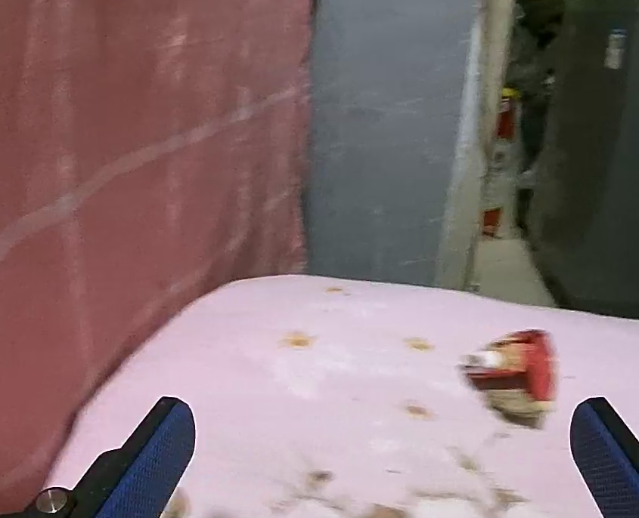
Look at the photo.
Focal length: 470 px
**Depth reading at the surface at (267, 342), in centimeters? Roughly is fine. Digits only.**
25

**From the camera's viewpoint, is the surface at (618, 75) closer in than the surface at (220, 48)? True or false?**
false

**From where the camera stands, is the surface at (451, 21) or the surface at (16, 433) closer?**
surface at (16, 433)

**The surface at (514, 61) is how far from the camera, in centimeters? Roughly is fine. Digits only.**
137

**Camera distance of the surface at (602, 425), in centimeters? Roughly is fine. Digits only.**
8

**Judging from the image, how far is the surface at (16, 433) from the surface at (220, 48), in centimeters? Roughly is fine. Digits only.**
27

